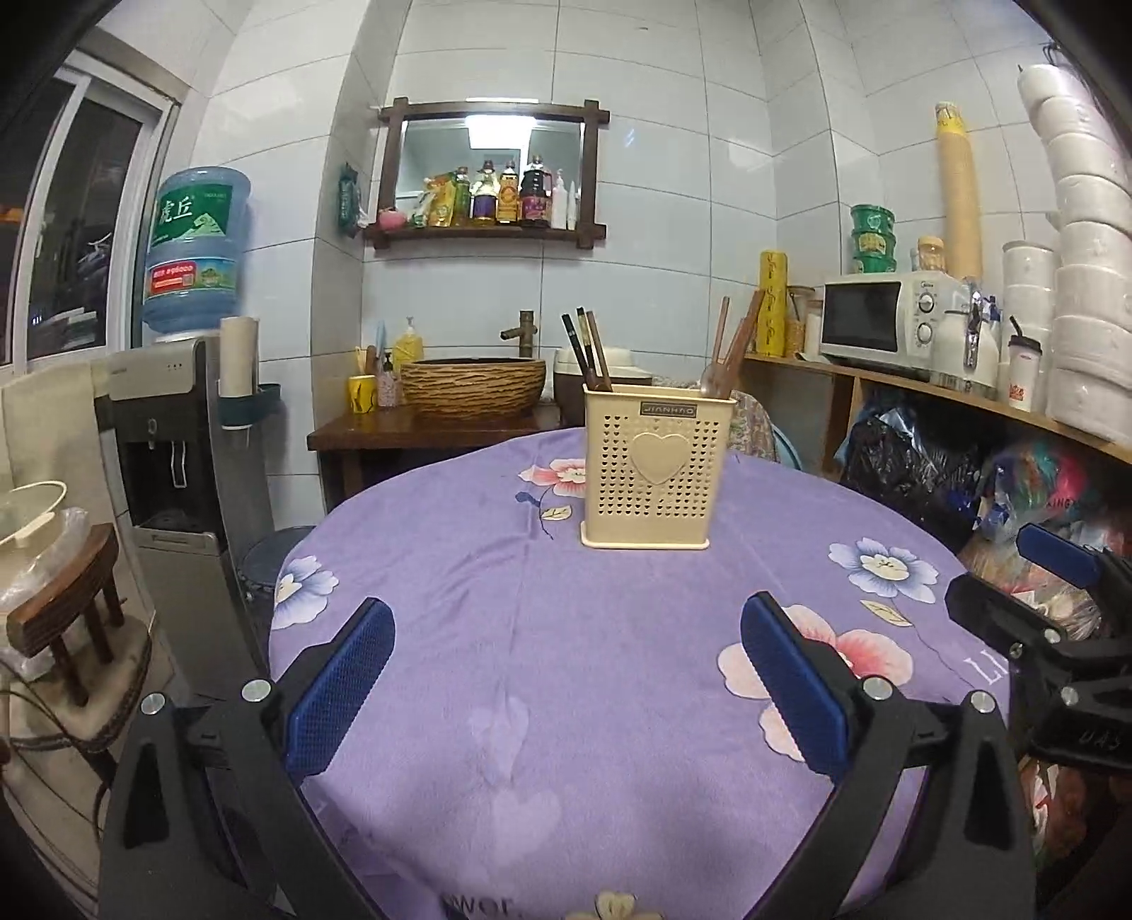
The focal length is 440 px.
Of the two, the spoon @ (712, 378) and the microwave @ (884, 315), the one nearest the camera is the spoon.
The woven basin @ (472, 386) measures 142 millimetres across.
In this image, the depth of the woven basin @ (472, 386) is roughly 945 millimetres.
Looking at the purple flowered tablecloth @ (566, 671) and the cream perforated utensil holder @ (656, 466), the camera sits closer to the purple flowered tablecloth.
